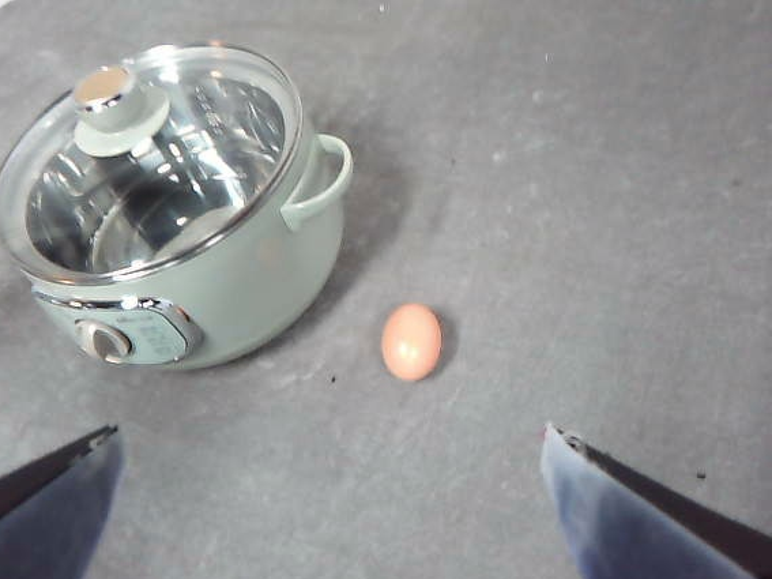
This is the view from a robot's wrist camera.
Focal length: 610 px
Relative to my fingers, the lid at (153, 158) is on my left.
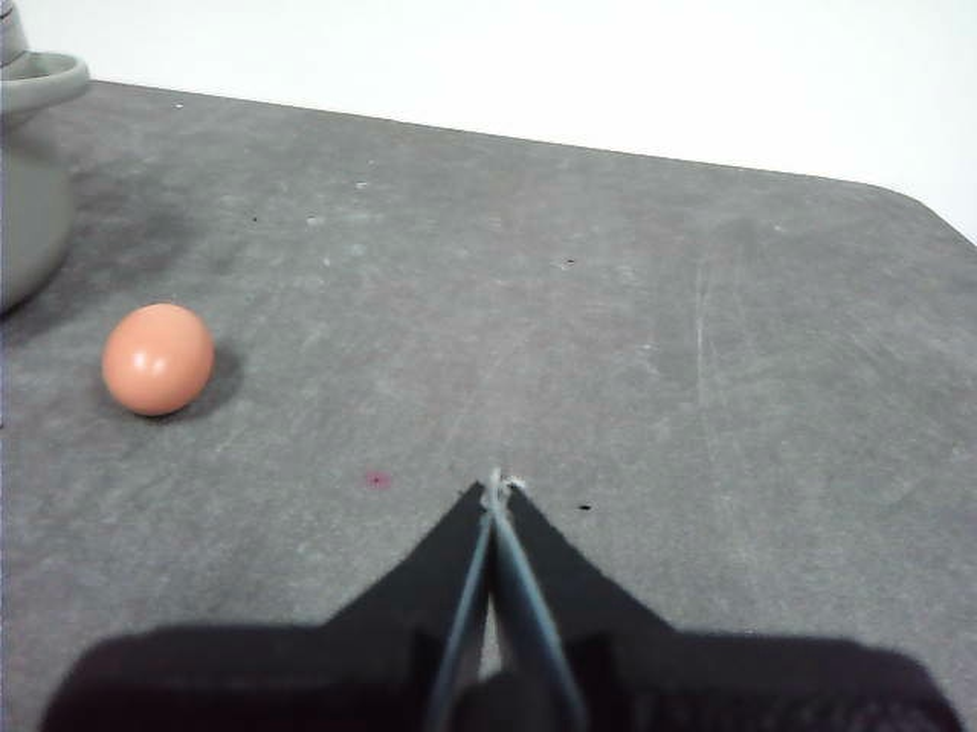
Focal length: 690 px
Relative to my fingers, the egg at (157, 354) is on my left.
